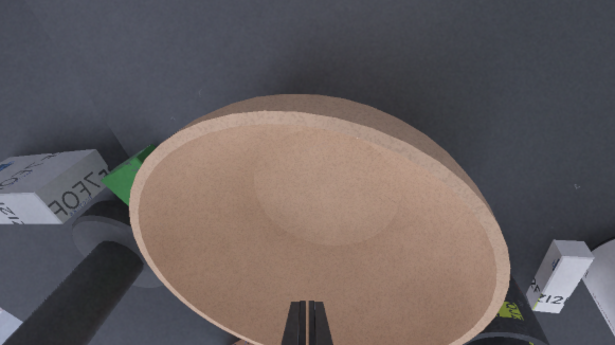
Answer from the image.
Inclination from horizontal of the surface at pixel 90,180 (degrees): 90 degrees
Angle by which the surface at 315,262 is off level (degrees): 46 degrees
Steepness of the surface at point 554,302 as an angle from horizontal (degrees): 0 degrees
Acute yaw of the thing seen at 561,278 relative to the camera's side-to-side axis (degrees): 82 degrees
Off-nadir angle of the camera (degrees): 37 degrees
